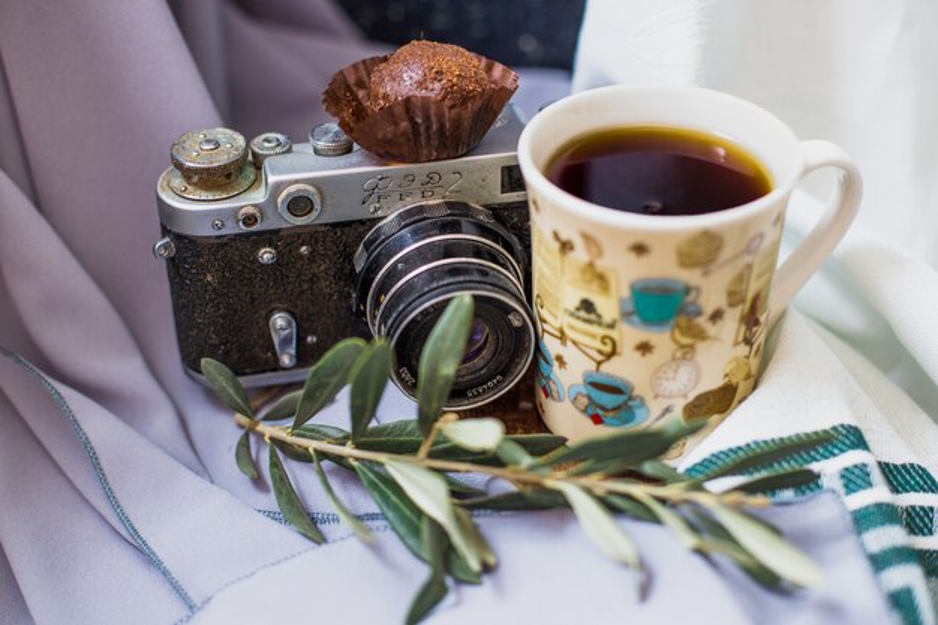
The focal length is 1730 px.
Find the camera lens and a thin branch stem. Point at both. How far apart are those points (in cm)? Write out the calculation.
Camera lens: at (438, 276), depth ≈ 48.8 cm
Thin branch stem: at (505, 472), depth ≈ 44.7 cm
Difference across the image ≈ 5.5 cm
Depth difference = 48.8 − 44.7 = 4.1 cm
Straight-line distance = √(difference across the image² + depth difference²) = √(5.5² + 4.1²) = 6.9 cm
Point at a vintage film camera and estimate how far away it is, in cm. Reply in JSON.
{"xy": [343, 254], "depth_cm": 52.5}
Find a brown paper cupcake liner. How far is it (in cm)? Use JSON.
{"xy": [415, 116], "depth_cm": 48.5}
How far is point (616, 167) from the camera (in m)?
0.484
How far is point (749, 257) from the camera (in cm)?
44.7
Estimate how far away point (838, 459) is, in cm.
46.1
